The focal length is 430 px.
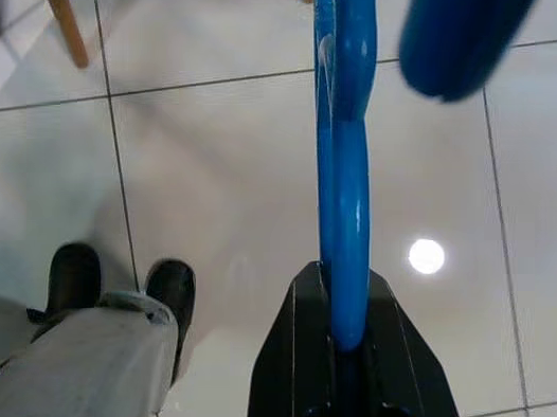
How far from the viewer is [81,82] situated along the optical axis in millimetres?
646

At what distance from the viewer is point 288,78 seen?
649 mm

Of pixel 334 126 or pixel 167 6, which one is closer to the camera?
pixel 334 126

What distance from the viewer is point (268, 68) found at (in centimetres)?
64.9

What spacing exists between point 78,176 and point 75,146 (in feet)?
0.146

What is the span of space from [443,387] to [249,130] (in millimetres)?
606

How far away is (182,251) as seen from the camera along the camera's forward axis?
64.7cm

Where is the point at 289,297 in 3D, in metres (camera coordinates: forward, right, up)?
(0.082, 0.002, -0.017)

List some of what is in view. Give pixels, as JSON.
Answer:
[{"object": "blue plastic hanger", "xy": [343, 160]}]

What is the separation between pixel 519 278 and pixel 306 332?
70.3 cm

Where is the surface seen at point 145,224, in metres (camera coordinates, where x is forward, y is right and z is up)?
(0.646, -0.200, -0.025)

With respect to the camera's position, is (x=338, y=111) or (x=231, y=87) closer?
(x=338, y=111)

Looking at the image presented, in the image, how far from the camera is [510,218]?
2.160 feet

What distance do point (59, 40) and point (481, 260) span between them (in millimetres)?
728

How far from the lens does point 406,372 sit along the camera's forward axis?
6.6cm

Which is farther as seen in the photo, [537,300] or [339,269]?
[537,300]

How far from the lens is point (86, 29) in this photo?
646 millimetres

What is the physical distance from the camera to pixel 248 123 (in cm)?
64.9
